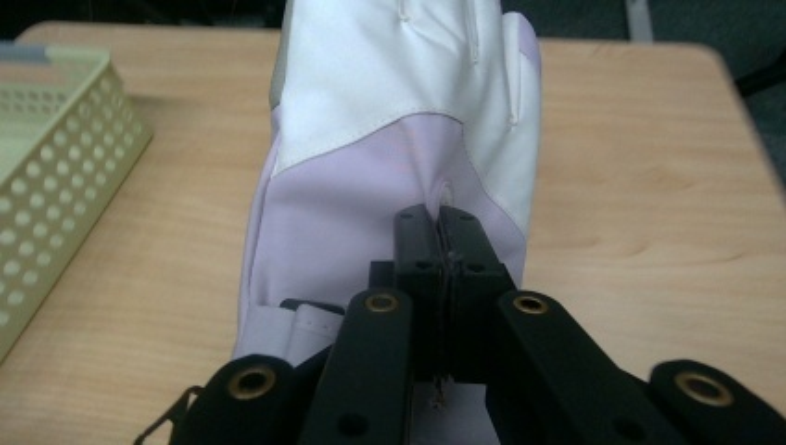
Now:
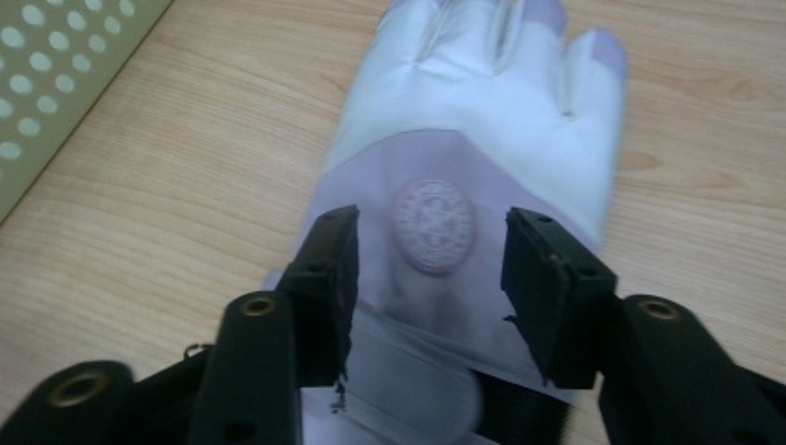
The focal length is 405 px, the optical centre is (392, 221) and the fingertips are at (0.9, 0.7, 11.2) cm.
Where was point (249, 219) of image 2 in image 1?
[203, 317]
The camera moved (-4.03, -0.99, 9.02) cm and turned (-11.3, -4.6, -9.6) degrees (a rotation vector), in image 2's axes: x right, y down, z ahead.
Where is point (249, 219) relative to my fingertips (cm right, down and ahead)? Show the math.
Match in image 1: (203, 317)
Lens distortion: small
With the camera's turn undone = (203, 317) rotated by (11.3, 4.6, 9.6) degrees = (238, 206)
Disparity in y = 206 - 219 = -13 px
Pixels from centre = 206 - 221 = -15 px
Depth = (focal length * move down - pixels from centre * move ahead) / disparity = (405 * (-0.99) - (-15) * 9.02) / (-13) = (-400.95 - (-135.3)) / (-13) = -265.65 / (-13) = 20.4 cm
Right of the camera = (x - centre x) * depth / focal length = (249 - 392) * 20.4 / 405 = -7.2 cm
Down from the camera = (y - centre y) * depth / focal length = (219 - 221) * 20.4 / 405 = -0.1 cm
Offset = (right, down, depth) - fingertips = (-7.2, -0.1, 20.4) - (0.9, 0.7, 11.2) = (-8.1, -0.8, 9.2) cm
Between the fingers? no
